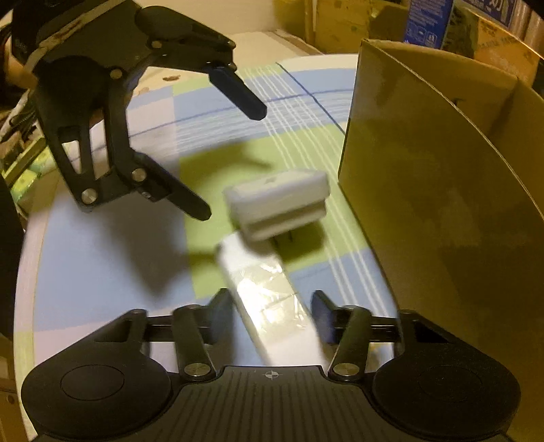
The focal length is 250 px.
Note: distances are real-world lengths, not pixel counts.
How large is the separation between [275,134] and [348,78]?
180 mm

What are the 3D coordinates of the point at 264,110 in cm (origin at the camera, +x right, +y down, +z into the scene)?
(-0.6, -9.8, 18.2)

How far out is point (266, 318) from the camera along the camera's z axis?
5.66 inches

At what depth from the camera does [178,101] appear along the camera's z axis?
0.278 m

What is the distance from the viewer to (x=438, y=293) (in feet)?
0.315

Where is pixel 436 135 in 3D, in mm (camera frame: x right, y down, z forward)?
(62, -38, 76)

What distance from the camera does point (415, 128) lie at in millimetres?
86

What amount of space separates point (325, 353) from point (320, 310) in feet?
0.126

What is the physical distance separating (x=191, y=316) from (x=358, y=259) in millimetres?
125

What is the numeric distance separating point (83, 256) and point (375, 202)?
224 mm

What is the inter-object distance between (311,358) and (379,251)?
3.00 inches

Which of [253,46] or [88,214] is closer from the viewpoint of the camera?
[88,214]

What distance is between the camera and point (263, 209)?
0.444 feet

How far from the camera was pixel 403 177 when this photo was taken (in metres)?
0.106

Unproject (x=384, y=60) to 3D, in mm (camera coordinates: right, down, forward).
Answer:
(52, -81, 88)

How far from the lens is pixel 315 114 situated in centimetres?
25.7

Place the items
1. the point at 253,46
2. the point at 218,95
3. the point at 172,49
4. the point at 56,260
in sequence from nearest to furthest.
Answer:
the point at 172,49
the point at 56,260
the point at 218,95
the point at 253,46

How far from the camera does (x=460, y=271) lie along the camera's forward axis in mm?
79

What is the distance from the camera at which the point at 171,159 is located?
223mm

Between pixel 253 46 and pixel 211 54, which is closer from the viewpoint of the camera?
pixel 211 54

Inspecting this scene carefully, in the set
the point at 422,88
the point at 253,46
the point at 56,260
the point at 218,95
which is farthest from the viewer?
the point at 253,46

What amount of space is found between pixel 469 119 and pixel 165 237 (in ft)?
0.637

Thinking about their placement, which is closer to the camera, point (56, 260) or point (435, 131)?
point (435, 131)
